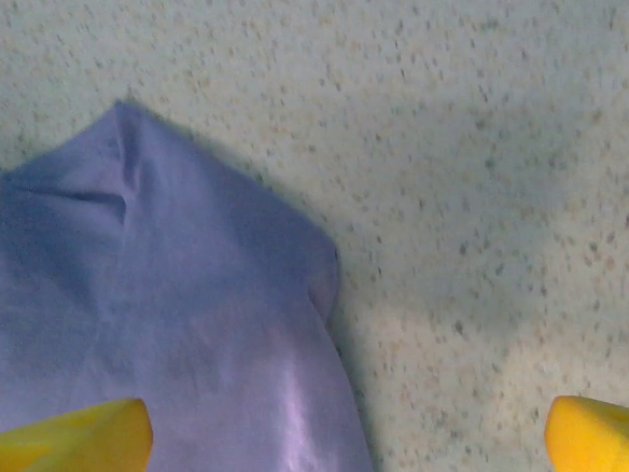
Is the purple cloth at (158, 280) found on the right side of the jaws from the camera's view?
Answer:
no
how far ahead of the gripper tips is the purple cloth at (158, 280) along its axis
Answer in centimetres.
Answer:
7.6
